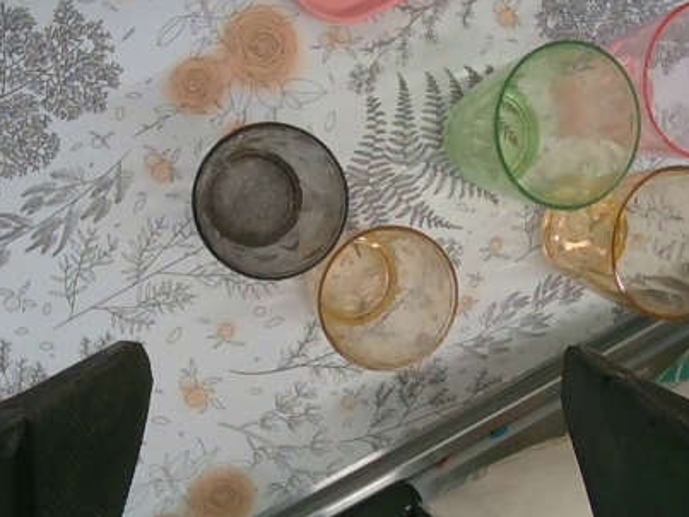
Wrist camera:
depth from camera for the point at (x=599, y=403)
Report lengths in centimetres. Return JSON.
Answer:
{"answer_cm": 12.9}
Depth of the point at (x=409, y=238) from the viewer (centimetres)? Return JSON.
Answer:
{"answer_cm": 34.9}
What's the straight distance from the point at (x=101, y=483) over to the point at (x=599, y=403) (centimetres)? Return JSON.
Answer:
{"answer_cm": 9.4}
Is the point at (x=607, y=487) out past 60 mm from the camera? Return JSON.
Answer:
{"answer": true}
